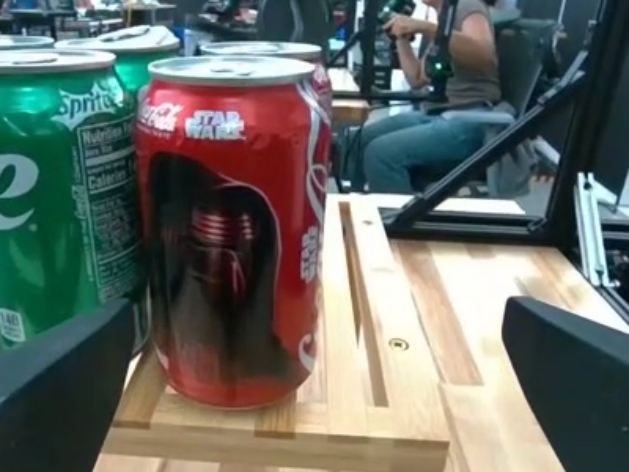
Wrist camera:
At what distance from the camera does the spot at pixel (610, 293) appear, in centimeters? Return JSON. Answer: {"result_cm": 63.7}
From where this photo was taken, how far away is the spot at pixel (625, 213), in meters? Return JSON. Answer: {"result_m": 3.309}
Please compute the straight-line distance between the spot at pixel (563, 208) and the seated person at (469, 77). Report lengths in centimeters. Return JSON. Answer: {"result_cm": 129.0}
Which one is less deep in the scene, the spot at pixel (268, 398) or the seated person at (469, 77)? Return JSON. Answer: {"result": "spot at pixel (268, 398)"}
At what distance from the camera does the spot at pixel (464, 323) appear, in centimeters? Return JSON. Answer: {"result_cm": 56.3}
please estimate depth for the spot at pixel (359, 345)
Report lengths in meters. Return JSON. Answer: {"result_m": 0.239}
